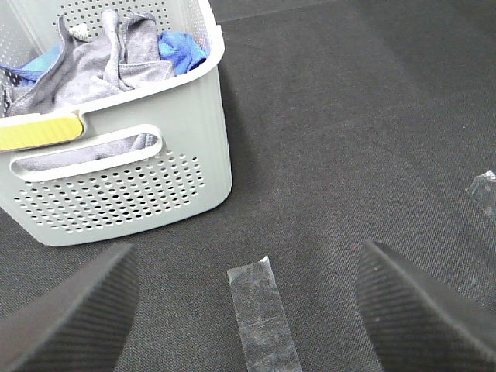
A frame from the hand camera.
> From the wrist camera's view, which side of the yellow grip faces toward the gripper: right or left?
A. right
B. left
A
> The yellow grip would vanish from the frame earliest under a pan in which direction, right or left?
A. right
B. left
A
> If the grey perforated basket near (131, 194) gets towed away from the middle of the image, which side goes last, left or right?
A. left
B. right
B
> Would the grey perforated basket near (131, 194) be left of centre in a horizontally flipped copy of this image?
A. no
B. yes
A
